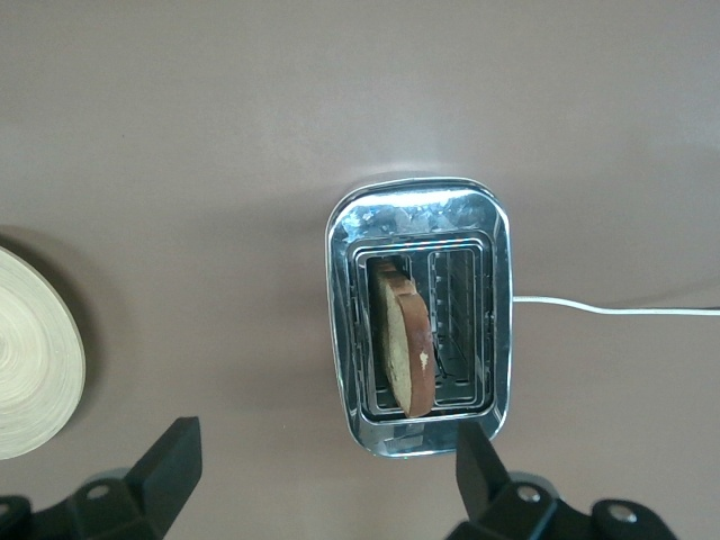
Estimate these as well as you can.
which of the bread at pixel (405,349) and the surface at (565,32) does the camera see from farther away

The surface at (565,32).

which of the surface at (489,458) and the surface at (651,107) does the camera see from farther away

The surface at (651,107).

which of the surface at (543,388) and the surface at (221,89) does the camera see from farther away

The surface at (543,388).

